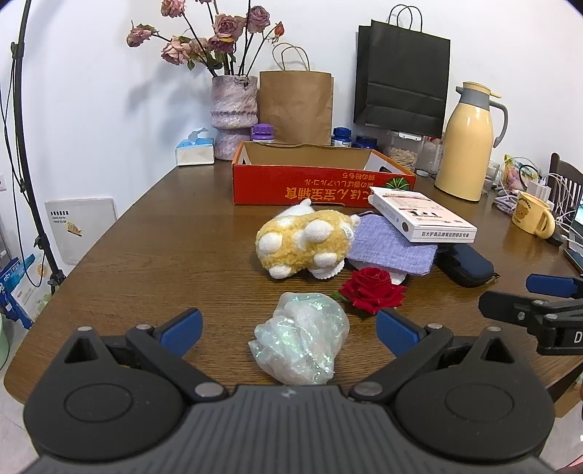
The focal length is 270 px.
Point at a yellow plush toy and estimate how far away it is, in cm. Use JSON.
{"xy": [302, 237], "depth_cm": 24.8}
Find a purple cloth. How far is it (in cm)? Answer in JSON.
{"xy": [379, 244], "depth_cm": 29.3}
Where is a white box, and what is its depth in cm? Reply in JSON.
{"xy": [422, 219], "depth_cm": 27.8}
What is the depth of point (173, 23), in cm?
57.1
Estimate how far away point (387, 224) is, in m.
0.324
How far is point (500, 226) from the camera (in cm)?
47.2
